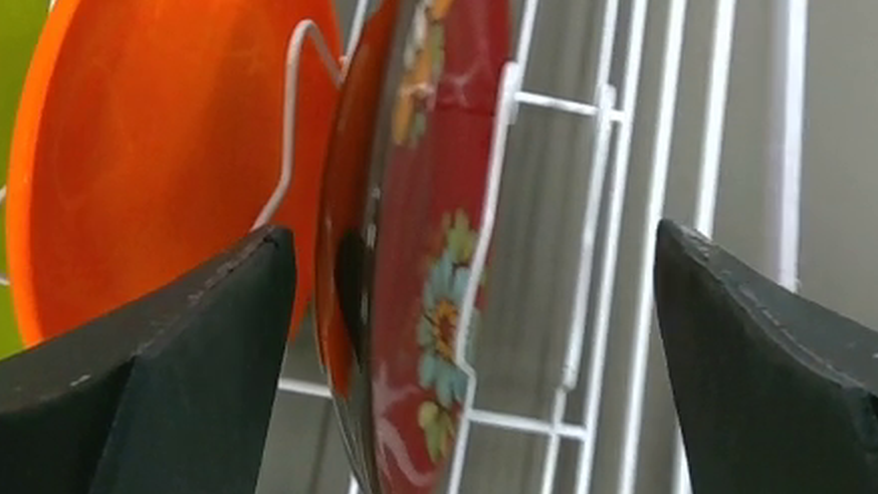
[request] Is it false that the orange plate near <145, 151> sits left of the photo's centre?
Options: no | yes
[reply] no
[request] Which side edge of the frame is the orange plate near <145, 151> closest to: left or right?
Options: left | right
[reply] left
